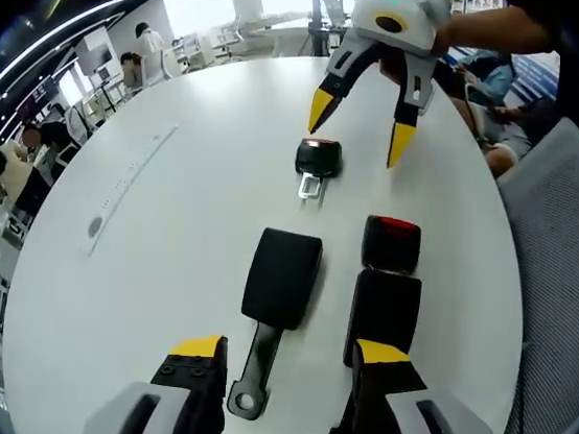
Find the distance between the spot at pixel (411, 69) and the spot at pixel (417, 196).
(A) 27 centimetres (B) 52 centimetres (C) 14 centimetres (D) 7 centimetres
(C) 14 centimetres
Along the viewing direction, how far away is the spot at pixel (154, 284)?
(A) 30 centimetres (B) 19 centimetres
(B) 19 centimetres
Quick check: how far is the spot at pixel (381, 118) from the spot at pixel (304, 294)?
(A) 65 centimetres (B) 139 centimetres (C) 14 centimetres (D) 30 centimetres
(D) 30 centimetres
